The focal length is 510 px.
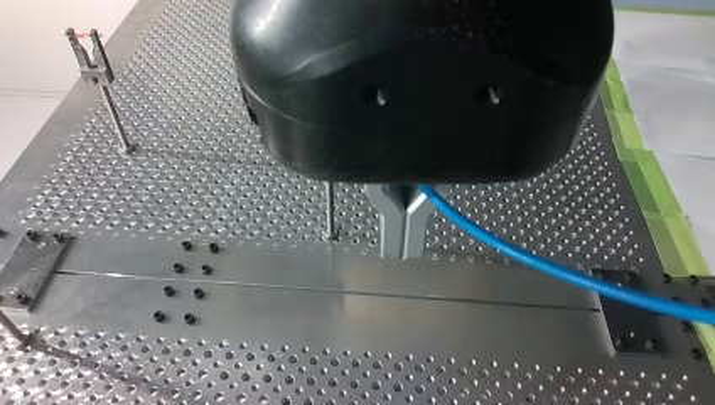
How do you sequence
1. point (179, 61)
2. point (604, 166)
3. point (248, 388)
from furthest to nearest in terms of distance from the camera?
point (179, 61), point (604, 166), point (248, 388)

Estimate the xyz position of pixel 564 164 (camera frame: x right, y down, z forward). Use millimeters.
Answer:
(269, -65, 684)

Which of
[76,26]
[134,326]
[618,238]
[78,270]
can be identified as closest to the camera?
[134,326]

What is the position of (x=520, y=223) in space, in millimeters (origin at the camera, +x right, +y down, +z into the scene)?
(189, 12, 614)

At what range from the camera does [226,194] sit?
2.052ft

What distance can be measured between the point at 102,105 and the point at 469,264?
1.828ft

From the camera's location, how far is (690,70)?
33.65 inches

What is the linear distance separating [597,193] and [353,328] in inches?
14.31

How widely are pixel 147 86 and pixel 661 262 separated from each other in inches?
28.56

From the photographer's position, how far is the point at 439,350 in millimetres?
502

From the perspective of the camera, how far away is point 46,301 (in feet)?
1.710

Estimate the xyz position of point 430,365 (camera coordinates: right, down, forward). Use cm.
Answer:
(6.6, 14.5, 49.1)

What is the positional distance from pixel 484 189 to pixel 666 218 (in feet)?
0.726

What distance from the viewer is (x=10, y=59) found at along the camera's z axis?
5.649 ft

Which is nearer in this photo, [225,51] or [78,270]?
[78,270]

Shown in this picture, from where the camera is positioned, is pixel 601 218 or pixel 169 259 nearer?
pixel 169 259

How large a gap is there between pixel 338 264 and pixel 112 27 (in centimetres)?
146.0

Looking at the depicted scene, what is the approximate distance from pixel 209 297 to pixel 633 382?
0.422m

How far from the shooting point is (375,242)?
0.586 m

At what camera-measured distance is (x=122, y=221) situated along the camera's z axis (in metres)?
0.593

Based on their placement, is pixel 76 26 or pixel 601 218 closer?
pixel 601 218

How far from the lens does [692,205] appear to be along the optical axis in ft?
2.117

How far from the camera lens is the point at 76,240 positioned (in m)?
0.573
